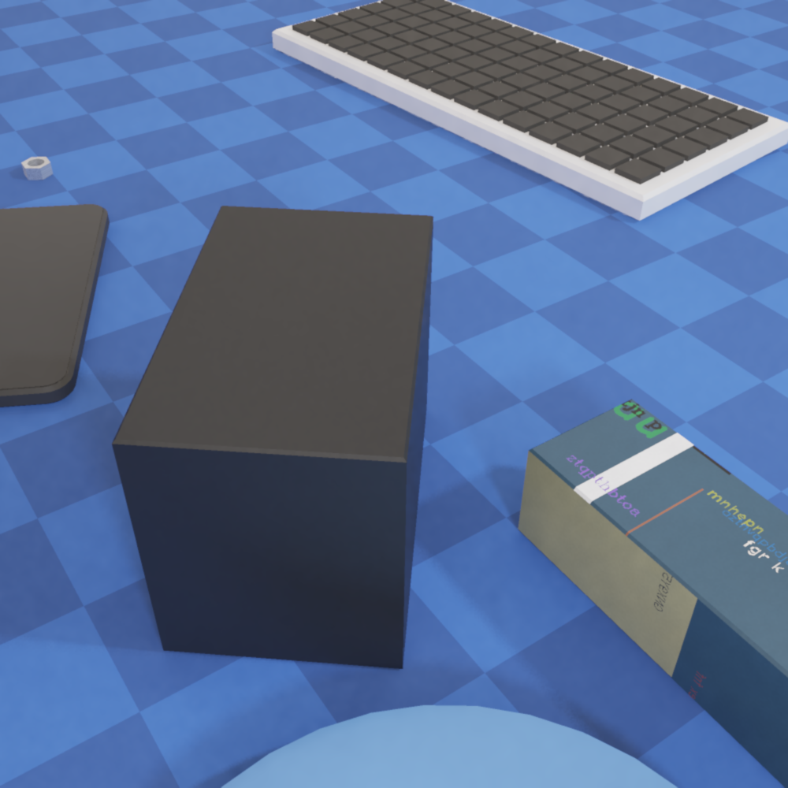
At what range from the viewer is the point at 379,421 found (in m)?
0.227

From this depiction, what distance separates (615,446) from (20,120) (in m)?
0.420

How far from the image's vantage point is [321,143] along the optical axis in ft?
1.732

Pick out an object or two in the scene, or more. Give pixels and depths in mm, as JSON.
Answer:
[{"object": "nut", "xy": [37, 168], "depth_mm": 488}, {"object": "box", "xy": [286, 438], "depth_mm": 222}]

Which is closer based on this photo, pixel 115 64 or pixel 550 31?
pixel 115 64

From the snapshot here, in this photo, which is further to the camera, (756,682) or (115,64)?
(115,64)

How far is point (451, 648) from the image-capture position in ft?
0.900

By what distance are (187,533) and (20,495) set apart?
110 mm

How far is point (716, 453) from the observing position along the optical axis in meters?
0.338

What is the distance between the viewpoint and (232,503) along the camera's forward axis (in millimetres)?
231

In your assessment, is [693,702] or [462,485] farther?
[462,485]

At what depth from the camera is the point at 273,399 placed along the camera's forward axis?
23.2cm

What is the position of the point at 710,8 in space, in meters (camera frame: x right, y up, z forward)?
(0.233, 0.284, 0.705)

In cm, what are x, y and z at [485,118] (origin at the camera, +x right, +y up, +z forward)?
(4.9, 15.0, 52.0)

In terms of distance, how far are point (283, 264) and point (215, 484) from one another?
8.0cm

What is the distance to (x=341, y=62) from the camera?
1.921ft

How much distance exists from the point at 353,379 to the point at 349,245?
0.064m

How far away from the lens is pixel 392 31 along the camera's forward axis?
0.616 m
